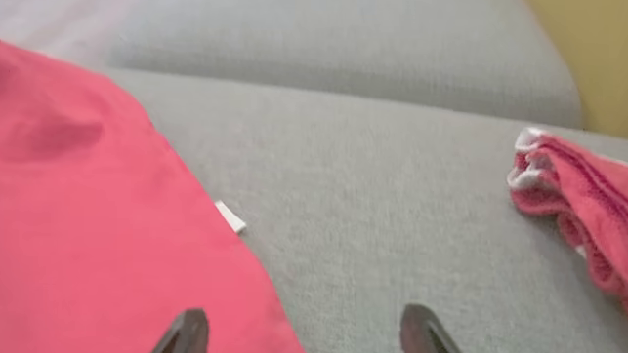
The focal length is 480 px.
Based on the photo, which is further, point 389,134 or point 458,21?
point 458,21

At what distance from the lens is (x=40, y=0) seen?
1.661 meters

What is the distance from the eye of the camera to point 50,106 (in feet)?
0.858

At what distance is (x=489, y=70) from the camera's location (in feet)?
1.836

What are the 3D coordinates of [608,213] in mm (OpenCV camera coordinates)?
(133, 17, 221)

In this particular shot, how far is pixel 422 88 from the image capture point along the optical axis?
1.782ft

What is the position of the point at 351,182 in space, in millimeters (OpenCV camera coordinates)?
(21, 4, 281)

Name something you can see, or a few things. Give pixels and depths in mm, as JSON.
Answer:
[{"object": "garment", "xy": [44, 215], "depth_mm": 209}]

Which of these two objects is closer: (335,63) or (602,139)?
(602,139)

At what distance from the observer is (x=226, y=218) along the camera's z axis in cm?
22.2

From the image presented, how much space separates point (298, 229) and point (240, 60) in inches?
13.66

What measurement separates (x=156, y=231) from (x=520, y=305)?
16.9 cm

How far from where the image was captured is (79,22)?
1.527m

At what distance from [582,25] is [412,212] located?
0.559 m

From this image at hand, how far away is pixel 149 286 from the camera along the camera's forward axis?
0.182 metres

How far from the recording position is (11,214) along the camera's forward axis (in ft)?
0.668

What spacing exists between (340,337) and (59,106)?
0.195 metres

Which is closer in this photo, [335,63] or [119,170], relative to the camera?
[119,170]
